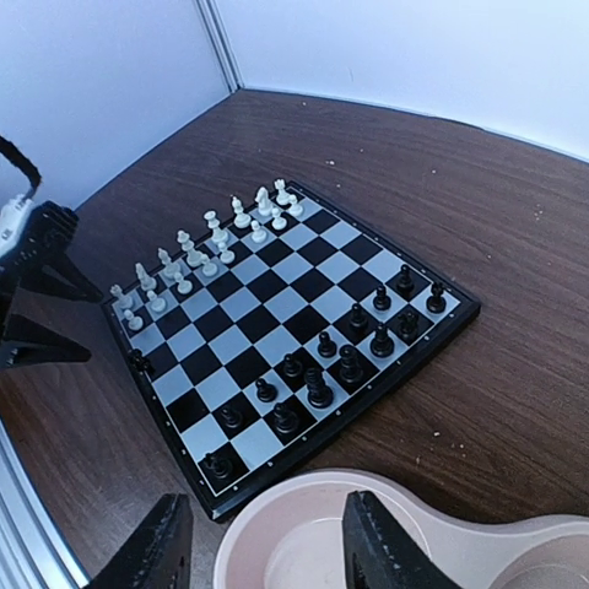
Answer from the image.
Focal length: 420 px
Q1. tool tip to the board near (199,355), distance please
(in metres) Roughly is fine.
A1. 0.29

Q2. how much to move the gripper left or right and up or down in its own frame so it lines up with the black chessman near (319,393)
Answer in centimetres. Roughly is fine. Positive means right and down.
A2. [4, 10]

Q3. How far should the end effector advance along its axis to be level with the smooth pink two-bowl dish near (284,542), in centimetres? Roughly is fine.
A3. 10

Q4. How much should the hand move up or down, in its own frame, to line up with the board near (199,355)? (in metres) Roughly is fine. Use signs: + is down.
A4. 0.11

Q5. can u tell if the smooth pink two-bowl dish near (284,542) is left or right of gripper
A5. right

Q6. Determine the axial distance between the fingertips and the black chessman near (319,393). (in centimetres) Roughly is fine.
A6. 18

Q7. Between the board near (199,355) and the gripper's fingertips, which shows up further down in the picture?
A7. the gripper's fingertips

